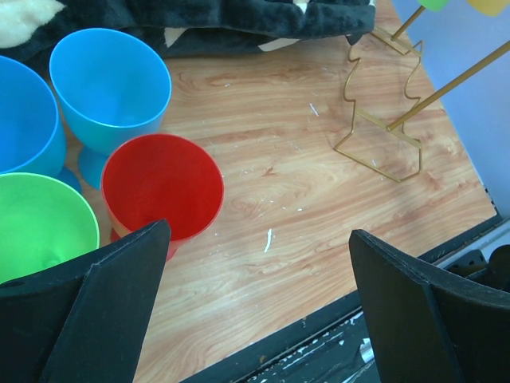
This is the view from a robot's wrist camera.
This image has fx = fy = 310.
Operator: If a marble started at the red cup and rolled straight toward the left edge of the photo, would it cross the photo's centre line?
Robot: no
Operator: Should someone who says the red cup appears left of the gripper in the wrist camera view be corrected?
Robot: no
